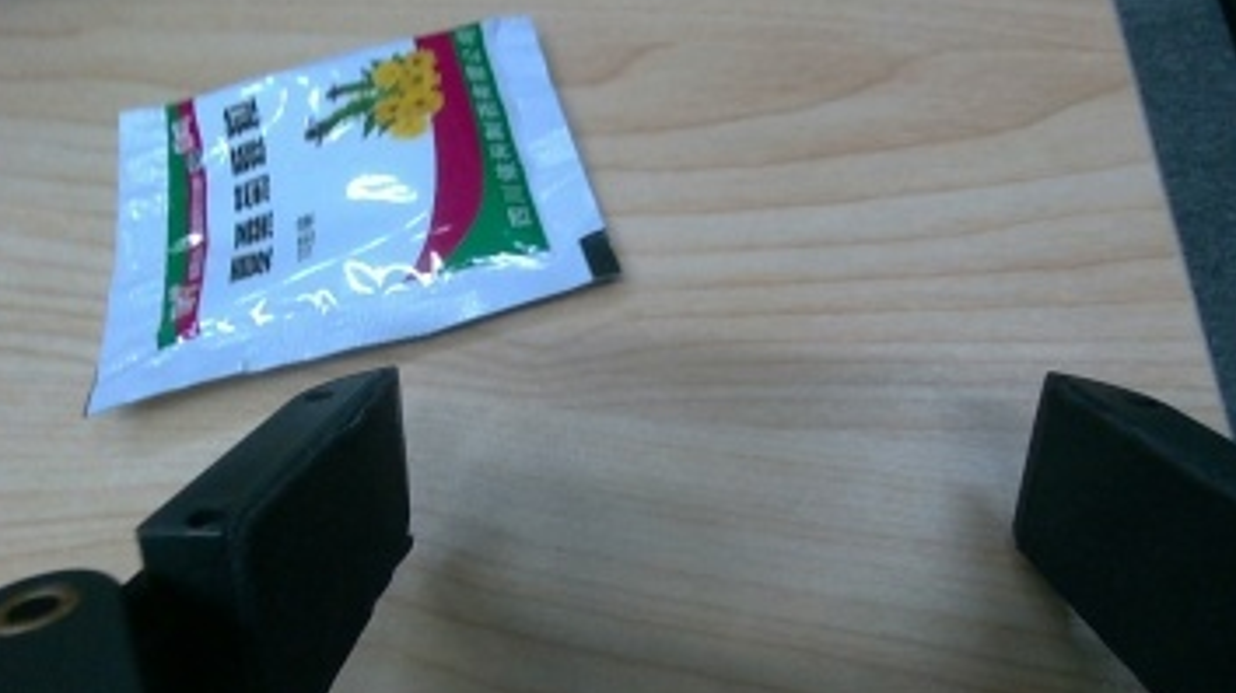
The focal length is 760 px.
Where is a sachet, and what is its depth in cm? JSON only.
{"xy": [341, 204], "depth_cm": 13.2}
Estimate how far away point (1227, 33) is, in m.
1.02
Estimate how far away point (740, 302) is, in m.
0.12
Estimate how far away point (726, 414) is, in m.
0.12
